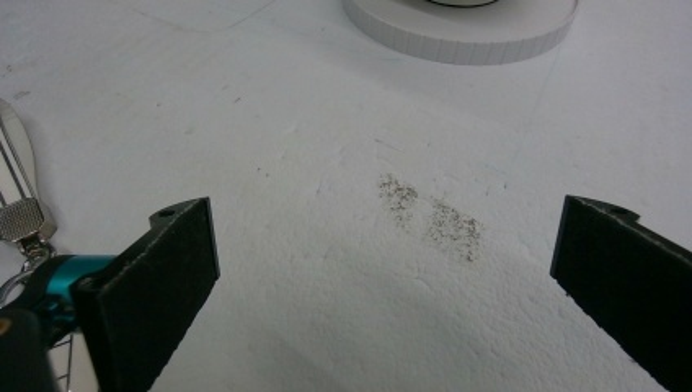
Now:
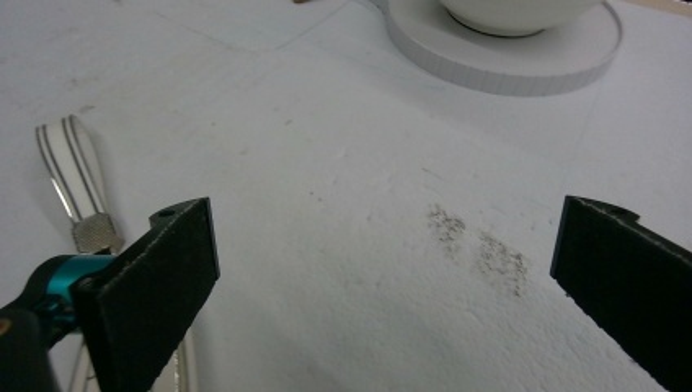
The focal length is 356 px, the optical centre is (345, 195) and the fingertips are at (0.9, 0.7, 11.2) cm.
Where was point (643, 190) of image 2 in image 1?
[599, 151]
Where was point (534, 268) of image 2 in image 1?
[487, 232]
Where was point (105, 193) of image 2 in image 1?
[35, 179]
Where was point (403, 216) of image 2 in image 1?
[354, 187]
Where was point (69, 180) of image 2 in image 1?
out of view
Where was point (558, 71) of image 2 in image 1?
[515, 36]
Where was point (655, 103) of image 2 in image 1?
[612, 65]
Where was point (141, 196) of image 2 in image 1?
[76, 181]
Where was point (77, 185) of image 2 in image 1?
[1, 170]
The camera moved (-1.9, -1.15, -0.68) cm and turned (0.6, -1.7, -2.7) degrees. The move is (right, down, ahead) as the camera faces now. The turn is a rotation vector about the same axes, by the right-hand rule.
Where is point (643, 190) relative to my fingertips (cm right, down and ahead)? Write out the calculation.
In image 1: (599, 151)
Lens distortion: small
With the camera's turn undone = (599, 151) rotated by (-0.6, 1.7, 2.7) degrees = (617, 166)
Shift in x = 617 - 643 = -26 px
Pixels from centre = 617 - 345 = 272 px
Depth = (focal length · move right - pixels from centre · move ahead) / shift = (356 · (-1.9) - 272 · (-0.68)) / (-26) = (-676.4 - (-184.96)) / (-26) = -491.44 / (-26) = 18.9 cm
Right of the camera ≈ 16.0 cm
Down from the camera ≈ -0.3 cm
Offset = (right, down, depth) - fingertips = (16.0, -0.3, 18.9) - (0.9, 0.7, 11.2) = (15.1, -1.0, 7.7) cm
Between the fingers? no
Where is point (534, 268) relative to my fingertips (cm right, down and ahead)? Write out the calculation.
In image 1: (487, 232)
Lens distortion: small
With the camera's turn undone = (487, 232) rotated by (-0.6, 1.7, 2.7) degrees = (498, 243)
Shift in x = 498 - 534 = -36 px
Pixels from centre = 498 - 345 = 153 px
Depth = (focal length · move right - pixels from centre · move ahead) / shift = (356 · (-1.9) - 153 · (-0.68)) / (-36) = (-676.4 - (-104.04)) / (-36) = -572.36 / (-36) = 15.9 cm
Right of the camera = (x - centre x) · depth / focal length = (534 - 345) · 15.9 / 356 = 8.4 cm
Down from the camera = (y - centre y) · depth / focal length = (268 - 195) · 15.9 / 356 = 3.3 cm
Offset = (right, down, depth) - fingertips = (8.4, 3.3, 15.9) - (0.9, 0.7, 11.2) = (7.5, 2.6, 4.7) cm
Between the fingers? no
